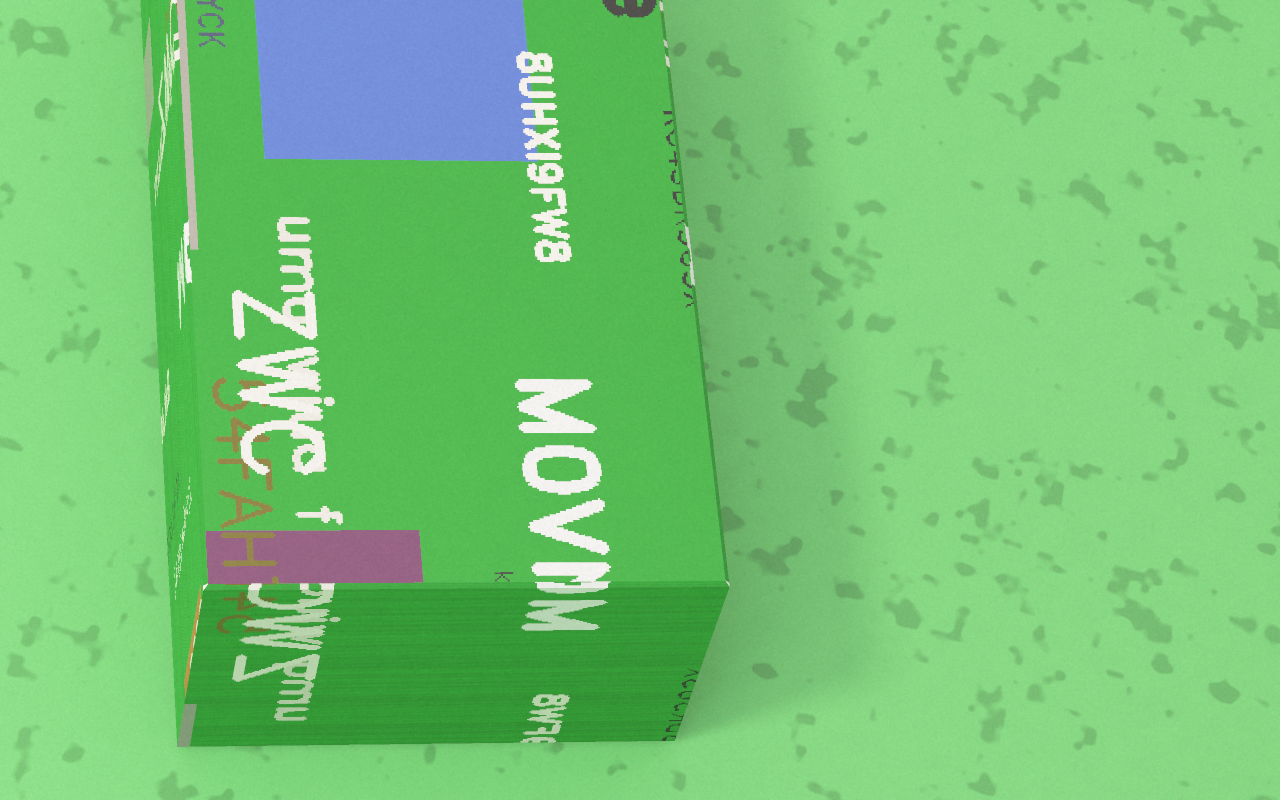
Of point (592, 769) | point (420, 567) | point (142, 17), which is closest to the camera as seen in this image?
point (420, 567)

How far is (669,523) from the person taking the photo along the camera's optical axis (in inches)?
33.72

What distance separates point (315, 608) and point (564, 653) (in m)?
0.049

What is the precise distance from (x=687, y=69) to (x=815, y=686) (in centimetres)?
14.0

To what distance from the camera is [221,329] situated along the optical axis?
0.863 metres

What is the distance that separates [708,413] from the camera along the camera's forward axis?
870mm

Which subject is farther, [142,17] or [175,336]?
[142,17]

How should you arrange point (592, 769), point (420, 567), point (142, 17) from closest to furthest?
point (420, 567) < point (592, 769) < point (142, 17)

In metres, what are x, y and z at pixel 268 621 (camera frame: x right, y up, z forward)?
(-0.064, -0.038, 0.848)

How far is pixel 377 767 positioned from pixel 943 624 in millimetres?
113

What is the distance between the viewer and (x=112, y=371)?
3.037 feet

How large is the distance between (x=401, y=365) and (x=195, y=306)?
38mm

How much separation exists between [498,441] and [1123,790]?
5.63 inches

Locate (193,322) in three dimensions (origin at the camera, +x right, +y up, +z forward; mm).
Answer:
(-79, 14, 862)

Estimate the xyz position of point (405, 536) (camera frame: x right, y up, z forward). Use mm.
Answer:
(-41, -24, 847)

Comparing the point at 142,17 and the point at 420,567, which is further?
the point at 142,17

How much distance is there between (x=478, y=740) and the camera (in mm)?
895

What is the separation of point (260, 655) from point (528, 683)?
0.166 ft

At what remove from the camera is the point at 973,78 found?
0.993m

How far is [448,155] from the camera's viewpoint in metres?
0.889

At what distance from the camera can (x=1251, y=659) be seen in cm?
93.2

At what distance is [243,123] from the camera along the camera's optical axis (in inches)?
34.87
